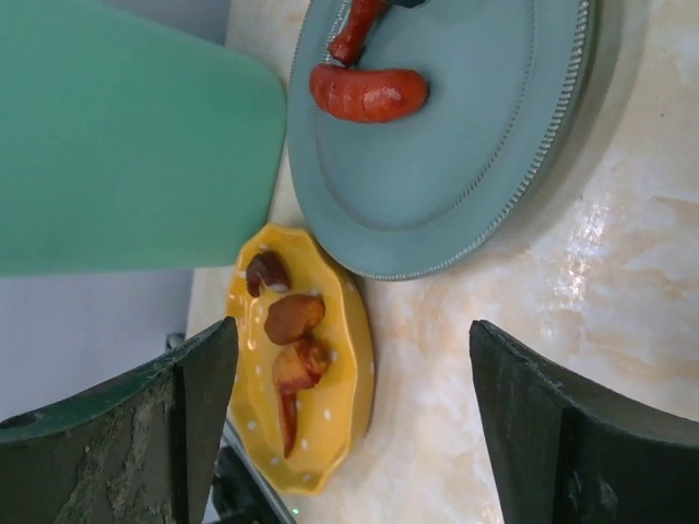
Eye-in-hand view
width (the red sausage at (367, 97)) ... 3 centimetres.
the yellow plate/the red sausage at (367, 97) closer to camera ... The red sausage.
